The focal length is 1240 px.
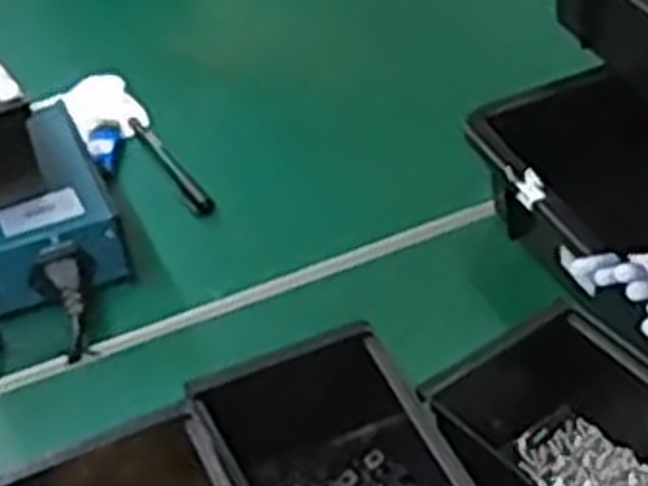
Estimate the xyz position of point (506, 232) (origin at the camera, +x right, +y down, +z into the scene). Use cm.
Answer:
(12.0, -0.7, 80.7)

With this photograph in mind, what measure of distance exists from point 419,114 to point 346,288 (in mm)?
191

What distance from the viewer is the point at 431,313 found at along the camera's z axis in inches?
30.45

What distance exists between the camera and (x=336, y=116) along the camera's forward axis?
0.976 meters

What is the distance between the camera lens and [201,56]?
3.610 ft

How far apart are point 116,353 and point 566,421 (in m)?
0.279

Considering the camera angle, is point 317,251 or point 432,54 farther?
point 432,54

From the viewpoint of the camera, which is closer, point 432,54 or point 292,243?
point 292,243

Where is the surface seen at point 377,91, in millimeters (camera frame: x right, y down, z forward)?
(43, -120, 984)

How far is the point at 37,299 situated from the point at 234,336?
124 millimetres

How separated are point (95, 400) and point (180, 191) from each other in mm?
198

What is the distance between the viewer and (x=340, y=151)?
0.929m

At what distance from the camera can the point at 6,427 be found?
73.2 cm

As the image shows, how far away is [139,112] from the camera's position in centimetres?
96.6

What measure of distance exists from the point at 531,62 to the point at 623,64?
113mm

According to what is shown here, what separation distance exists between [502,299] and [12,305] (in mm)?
304

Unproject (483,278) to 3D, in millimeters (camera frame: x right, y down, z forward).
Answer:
(102, 23, 786)

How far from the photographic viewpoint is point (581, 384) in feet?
2.292

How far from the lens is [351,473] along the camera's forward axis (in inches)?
26.32

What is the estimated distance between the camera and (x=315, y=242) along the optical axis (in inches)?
33.25
